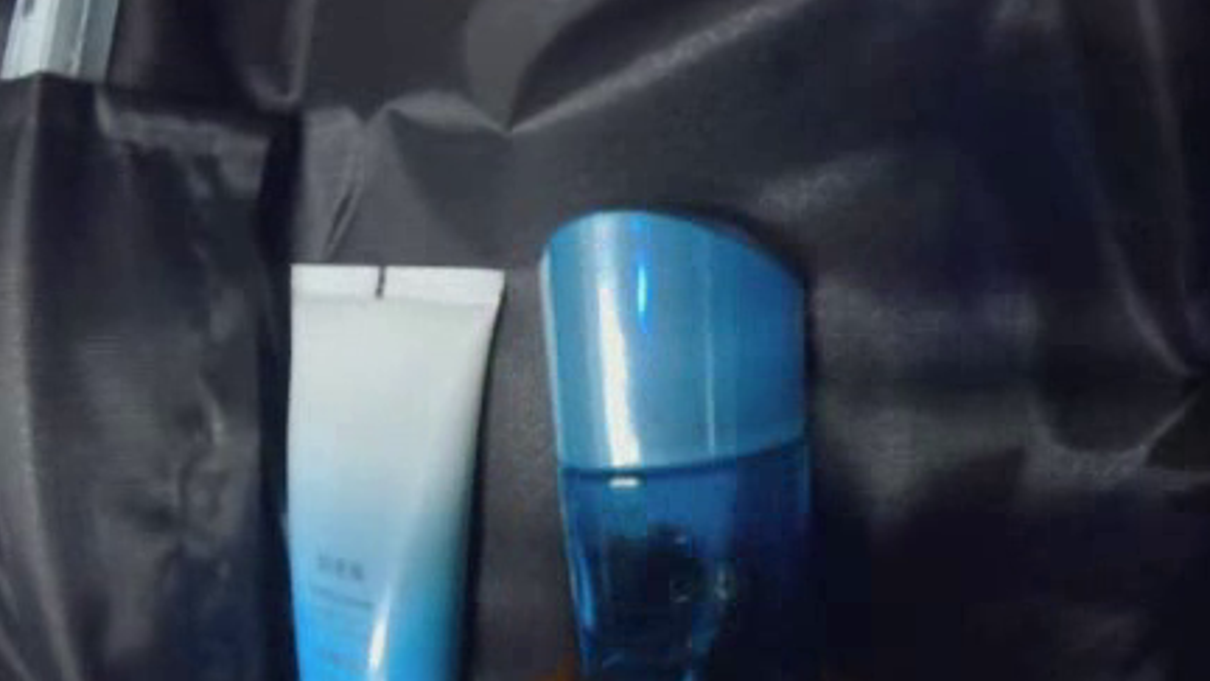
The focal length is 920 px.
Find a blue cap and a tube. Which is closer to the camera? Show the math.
Blue cap: at (673, 304), depth ≈ 12.8 cm
Tube: at (424, 438), depth ≈ 16.3 cm
Comparison: 12.8 < 16.3
Closer: blue cap
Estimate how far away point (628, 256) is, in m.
0.128
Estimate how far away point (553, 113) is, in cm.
16.0
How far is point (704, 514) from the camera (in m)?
0.128
